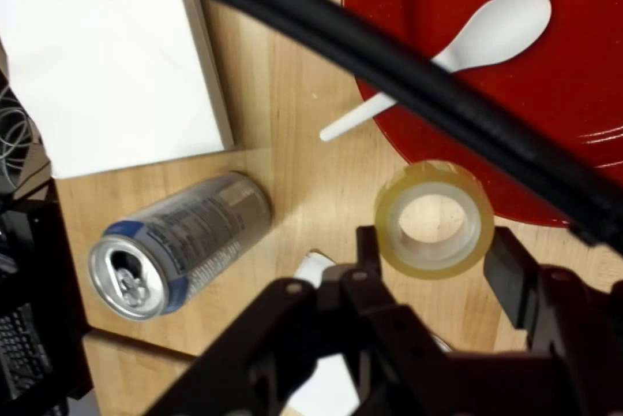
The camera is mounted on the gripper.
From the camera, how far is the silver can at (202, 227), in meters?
0.273 meters
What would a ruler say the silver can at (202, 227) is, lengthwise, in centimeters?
13.2 centimeters
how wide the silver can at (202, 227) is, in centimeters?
6.3 centimeters
